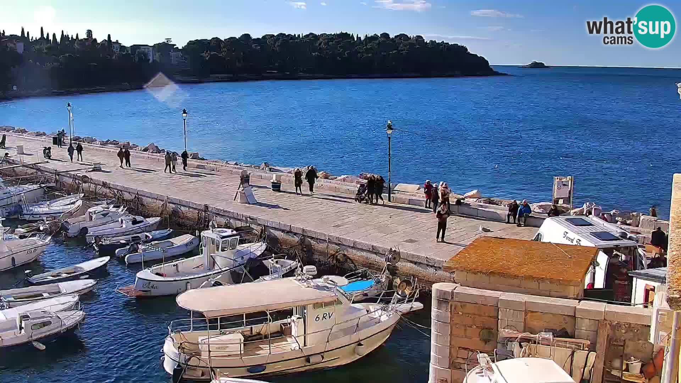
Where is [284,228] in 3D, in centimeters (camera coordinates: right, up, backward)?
(-193, -129, -2319)

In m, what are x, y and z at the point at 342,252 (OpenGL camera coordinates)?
(0.06, -1.96, -21.45)

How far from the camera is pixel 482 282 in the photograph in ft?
35.5

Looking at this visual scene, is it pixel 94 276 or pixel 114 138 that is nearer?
pixel 94 276

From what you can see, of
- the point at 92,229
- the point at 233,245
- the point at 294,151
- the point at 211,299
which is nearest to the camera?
the point at 211,299

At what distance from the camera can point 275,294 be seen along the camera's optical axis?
49.1 ft

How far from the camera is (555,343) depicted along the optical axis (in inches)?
385

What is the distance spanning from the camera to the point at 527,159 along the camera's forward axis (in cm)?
5953

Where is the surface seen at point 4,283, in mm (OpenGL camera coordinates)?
(-10949, -2990, -21750)

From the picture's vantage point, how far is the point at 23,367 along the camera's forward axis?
16.0 metres

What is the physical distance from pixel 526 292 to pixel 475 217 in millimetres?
13408

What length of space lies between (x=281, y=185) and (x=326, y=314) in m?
15.7

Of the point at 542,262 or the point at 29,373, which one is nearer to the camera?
the point at 542,262

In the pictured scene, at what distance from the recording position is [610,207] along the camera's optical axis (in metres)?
39.3

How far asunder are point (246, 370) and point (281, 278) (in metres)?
4.29

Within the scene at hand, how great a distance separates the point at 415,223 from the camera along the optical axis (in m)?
23.1

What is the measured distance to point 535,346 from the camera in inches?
387

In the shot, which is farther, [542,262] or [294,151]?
[294,151]

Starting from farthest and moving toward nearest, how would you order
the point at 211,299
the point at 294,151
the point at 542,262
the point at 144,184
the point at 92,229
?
1. the point at 294,151
2. the point at 144,184
3. the point at 92,229
4. the point at 211,299
5. the point at 542,262

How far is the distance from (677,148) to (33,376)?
2548 inches

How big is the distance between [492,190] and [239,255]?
1074 inches

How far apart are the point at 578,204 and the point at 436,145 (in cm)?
3159

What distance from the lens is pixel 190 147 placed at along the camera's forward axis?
68875 millimetres
